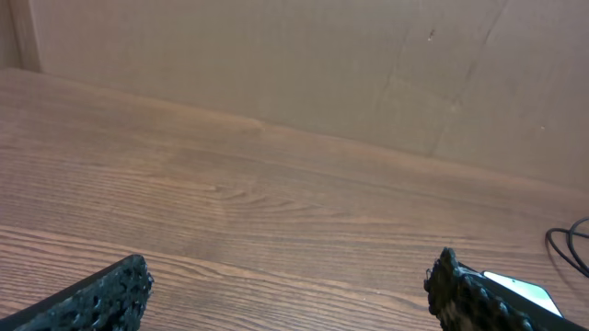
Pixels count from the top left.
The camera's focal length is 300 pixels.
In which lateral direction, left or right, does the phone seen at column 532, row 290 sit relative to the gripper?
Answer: right
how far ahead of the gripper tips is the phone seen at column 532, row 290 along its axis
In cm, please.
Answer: 17.4
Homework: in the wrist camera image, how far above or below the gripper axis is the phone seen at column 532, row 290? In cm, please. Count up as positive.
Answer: -20.7
